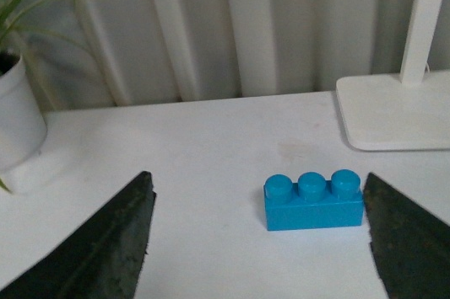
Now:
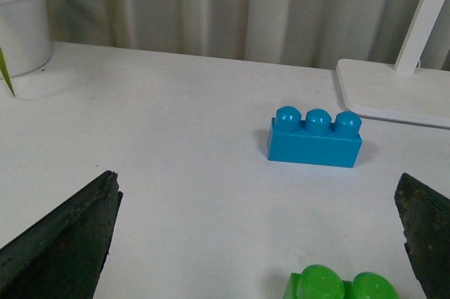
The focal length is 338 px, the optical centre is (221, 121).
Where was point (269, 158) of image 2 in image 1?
[268, 229]
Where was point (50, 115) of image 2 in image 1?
[47, 208]
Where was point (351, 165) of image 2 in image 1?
[359, 224]
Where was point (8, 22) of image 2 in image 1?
out of view
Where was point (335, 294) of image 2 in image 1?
out of view
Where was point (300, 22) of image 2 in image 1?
[289, 44]
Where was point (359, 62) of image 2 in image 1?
[360, 79]
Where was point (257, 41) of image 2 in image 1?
[249, 72]
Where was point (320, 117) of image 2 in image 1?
[313, 183]
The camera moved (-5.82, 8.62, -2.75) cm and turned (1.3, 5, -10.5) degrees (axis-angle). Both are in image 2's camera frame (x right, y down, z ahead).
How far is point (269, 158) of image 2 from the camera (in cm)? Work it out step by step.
In image 1: (268, 229)
Lens distortion: small
Corrected for the turn = (268, 229) rotated by (-1.3, -5, 10.5) degrees = (217, 241)
Parallax in y = 241 - 158 = 83 px
Pixels from centre = 241 - 121 = 120 px
Depth = (focal length · move down - pixels from centre · move ahead) / parallax = (338 · 8.62 - 120 · (-2.75)) / 83 = (2913.56 - (-330)) / 83 = 3243.56 / 83 = 39.1 cm
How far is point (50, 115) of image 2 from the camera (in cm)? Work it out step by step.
In image 1: (47, 208)
Lens distortion: small
Corrected for the turn = (47, 208) rotated by (-1.3, -5, 10.5) degrees = (-8, 183)
Parallax in y = 183 - 115 = 68 px
Pixels from centre = 183 - 121 = 62 px
Depth = (focal length · move down - pixels from centre · move ahead) / parallax = (338 · 8.62 - 62 · (-2.75)) / 68 = (2913.56 - (-170.5)) / 68 = 3084.06 / 68 = 45.4 cm
